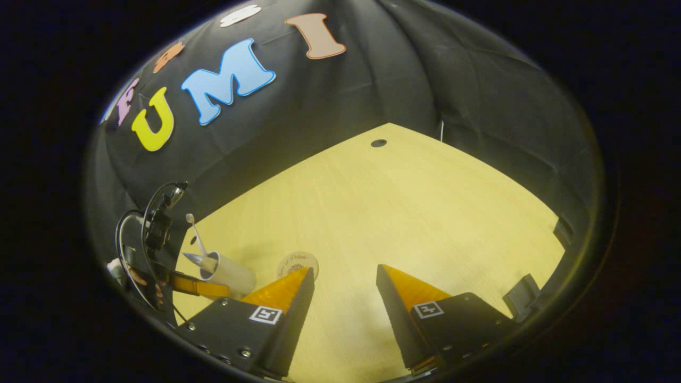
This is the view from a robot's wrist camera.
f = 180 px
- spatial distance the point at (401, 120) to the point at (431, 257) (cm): 63.0
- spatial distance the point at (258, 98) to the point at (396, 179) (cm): 54.9
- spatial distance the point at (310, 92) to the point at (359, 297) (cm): 66.7
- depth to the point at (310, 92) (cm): 49.6
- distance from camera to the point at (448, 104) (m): 0.450
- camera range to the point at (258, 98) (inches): 17.9
